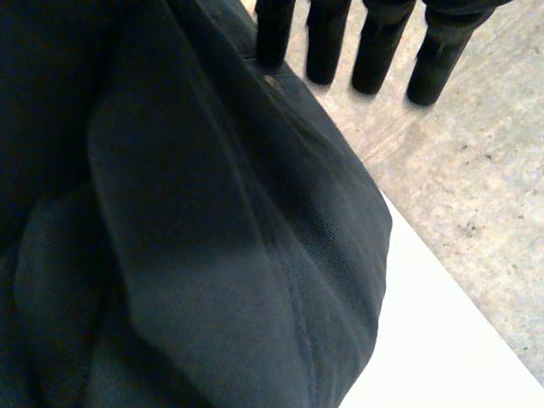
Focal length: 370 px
Where along the depth axis is the point at column 453, row 159, counting from the camera? Answer: about 62.2 centimeters
Is it the point at column 451, row 152 or the point at column 331, row 116 that's farther from the camera? Answer: the point at column 331, row 116
Could you tell me how far apart the point at column 536, row 375 and the point at column 453, row 159 really are? Answer: about 35.3 centimeters
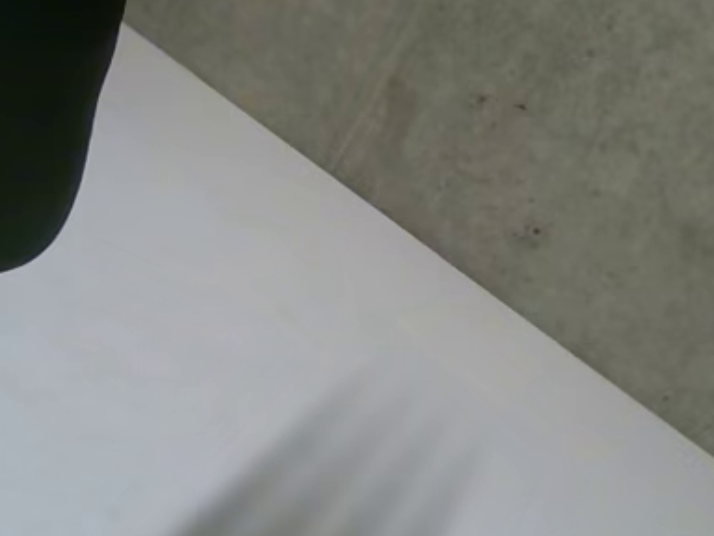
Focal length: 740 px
Where along the depth axis is the point at column 698, row 23, counting from the camera? Answer: about 57.7 centimeters
Is it the point at column 599, row 393 or the point at column 106, row 473 that's farther from the camera? Answer: the point at column 599, row 393
Could you tell me how far apart the point at column 599, row 393 and the point at column 235, row 306 really are? Answer: about 35.1 centimeters
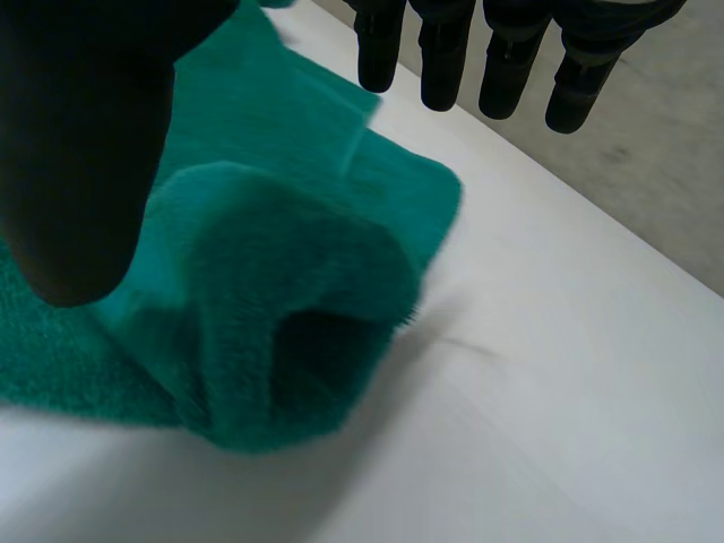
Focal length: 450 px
Where along the depth axis is the point at column 460, row 352, counting from the camera? Answer: about 25.3 centimeters
Is it the point at column 464, row 113 or the point at column 141, row 468 that's farther from the camera? Answer: the point at column 464, row 113
Could you tell me how far apart the point at column 614, row 272 and the point at column 460, row 352 really are? Answer: about 30.5 centimeters
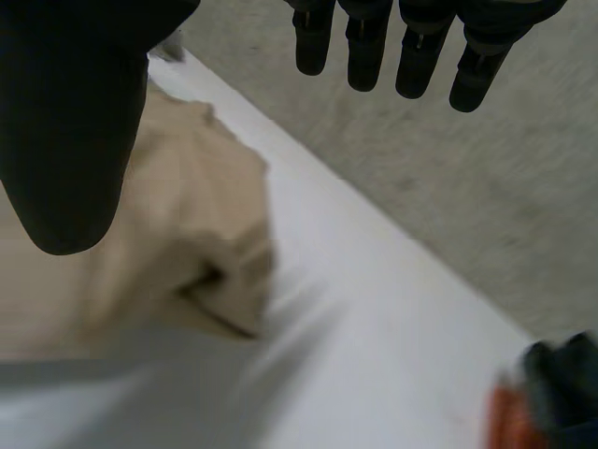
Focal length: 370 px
Where along the depth axis is the point at column 341, row 83, counting from the camera? Answer: about 70.8 centimeters
Is it the point at column 309, row 206 or the point at column 548, row 363 that's farther from the camera? Answer: the point at column 309, row 206
Could you tell me how far apart the point at column 341, row 83 and the point at column 548, row 363 really are? Answer: about 55.9 centimeters
